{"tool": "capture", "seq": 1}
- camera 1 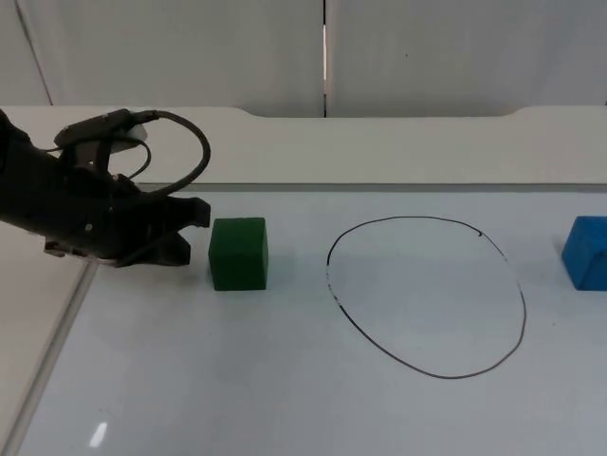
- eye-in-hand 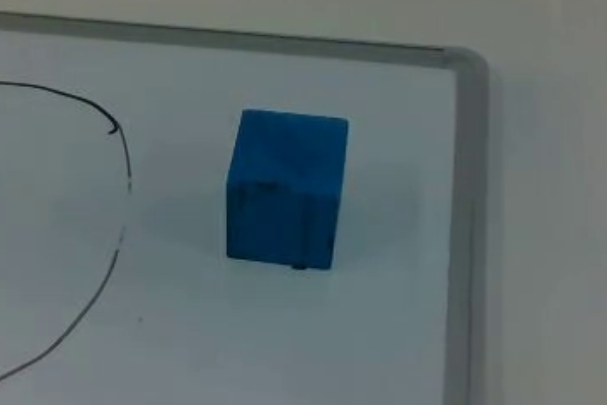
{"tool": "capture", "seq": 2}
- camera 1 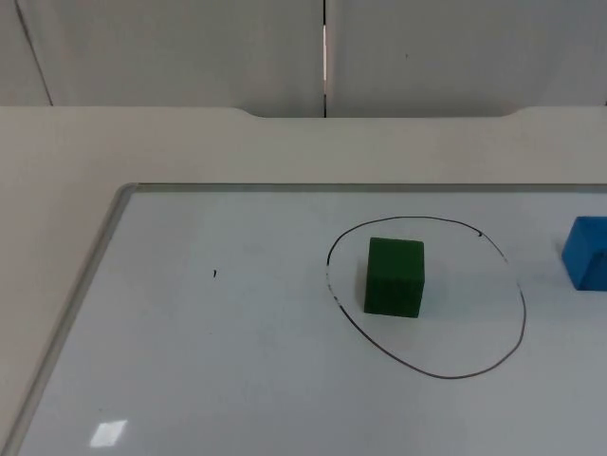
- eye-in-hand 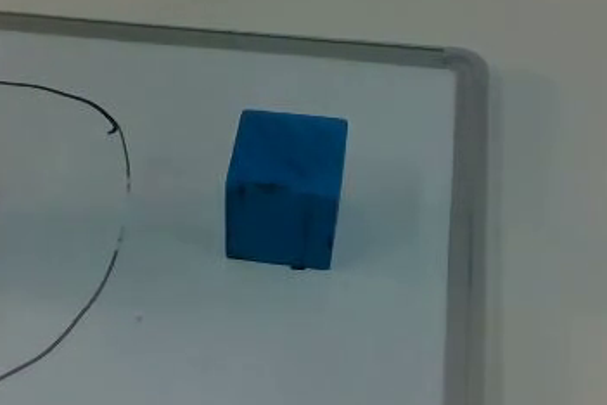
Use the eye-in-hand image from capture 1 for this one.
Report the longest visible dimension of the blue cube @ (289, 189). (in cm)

6.9 cm

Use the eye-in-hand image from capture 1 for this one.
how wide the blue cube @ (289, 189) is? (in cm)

4.9 cm

